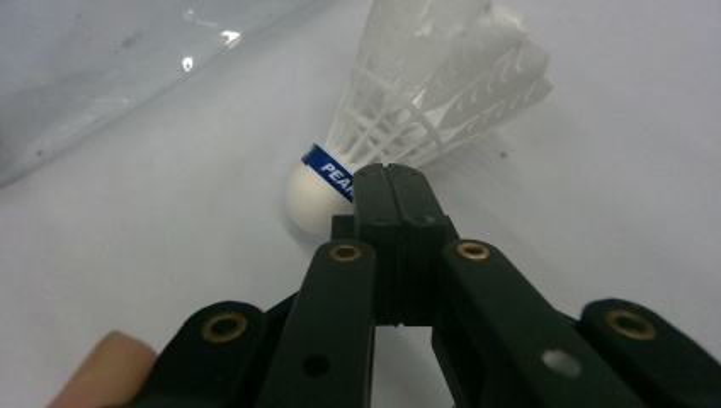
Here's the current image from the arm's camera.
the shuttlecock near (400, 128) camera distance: 106 millimeters
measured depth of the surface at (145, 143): 144 millimeters
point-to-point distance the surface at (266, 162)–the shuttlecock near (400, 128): 57 millimeters
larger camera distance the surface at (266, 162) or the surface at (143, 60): the surface at (143, 60)
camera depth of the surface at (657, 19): 156 millimeters
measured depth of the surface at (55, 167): 142 millimeters
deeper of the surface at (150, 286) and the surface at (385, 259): the surface at (150, 286)
